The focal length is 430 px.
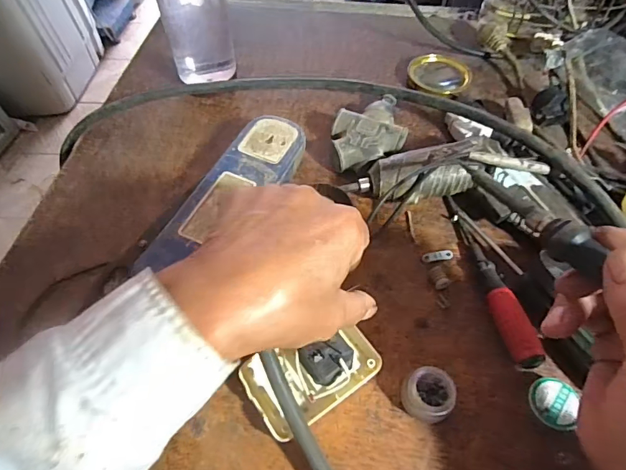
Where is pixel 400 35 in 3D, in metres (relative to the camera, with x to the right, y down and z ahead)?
(0.106, -0.244, 0.530)

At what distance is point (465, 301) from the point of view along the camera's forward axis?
348 millimetres

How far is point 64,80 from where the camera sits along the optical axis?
1.556 metres

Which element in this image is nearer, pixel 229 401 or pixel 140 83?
pixel 229 401

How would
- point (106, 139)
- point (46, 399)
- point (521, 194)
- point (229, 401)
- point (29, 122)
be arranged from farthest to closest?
point (29, 122) > point (106, 139) > point (521, 194) > point (229, 401) > point (46, 399)

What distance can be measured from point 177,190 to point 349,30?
0.309 metres

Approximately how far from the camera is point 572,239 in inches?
8.86

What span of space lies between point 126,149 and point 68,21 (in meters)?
1.512

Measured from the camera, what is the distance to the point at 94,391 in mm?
181

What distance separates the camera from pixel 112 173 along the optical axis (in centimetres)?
41.4

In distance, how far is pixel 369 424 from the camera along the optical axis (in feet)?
0.983

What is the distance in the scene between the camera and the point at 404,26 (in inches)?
21.22

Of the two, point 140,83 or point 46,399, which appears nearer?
point 46,399

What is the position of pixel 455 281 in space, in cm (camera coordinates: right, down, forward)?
(11.5, 3.7, 35.5)

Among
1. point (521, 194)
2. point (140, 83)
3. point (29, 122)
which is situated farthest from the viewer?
point (29, 122)

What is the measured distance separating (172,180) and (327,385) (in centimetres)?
24.0

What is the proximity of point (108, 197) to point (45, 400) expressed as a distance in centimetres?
25.6

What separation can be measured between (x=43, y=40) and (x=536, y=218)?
1.728 m

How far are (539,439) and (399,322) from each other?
0.379 ft

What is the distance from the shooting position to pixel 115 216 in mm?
387

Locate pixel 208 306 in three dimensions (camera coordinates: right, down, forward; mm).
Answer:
(-47, 32, 195)

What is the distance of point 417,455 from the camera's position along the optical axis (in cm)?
28.9

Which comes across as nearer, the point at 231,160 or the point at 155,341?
the point at 155,341
